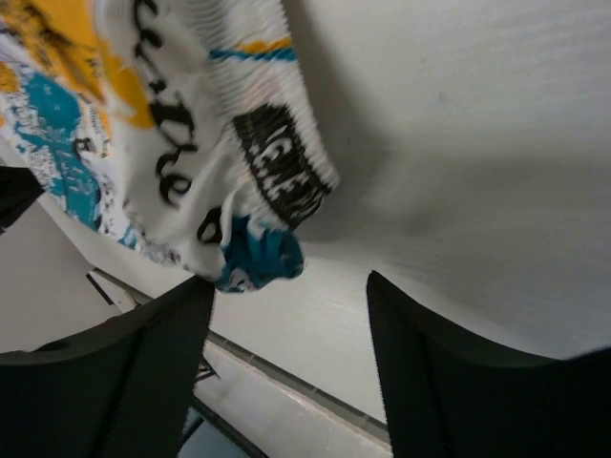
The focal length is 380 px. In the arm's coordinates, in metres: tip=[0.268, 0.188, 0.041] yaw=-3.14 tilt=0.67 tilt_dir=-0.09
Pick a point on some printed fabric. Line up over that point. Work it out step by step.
Printed fabric: at (158, 114)
Going straight down, the gripper lands at: (334, 232)
Error right in the picture ≈ -0.024 m
Error up in the picture ≈ 0.071 m
Picture right, in the arm's axes = (cos(yaw), sin(yaw)) = (cos(-3.14), sin(-3.14)) = (-1.000, -0.002)
Picture up, in the arm's axes = (-sin(yaw), cos(yaw)) = (0.002, -1.000)
Move = error right * picture right + error up * picture up = -0.024 * (-1.000, -0.002) + 0.071 * (0.002, -1.000) = (0.024, -0.071) m
Target = tip + move = (0.268, 0.188) + (0.024, -0.071) = (0.292, 0.117) m
Distance to move = sqrt(0.024^2 + (-0.071)^2) = 0.075 m
Lined up before moving (within 0.02 m)? 0.075 >= 0.02, so no
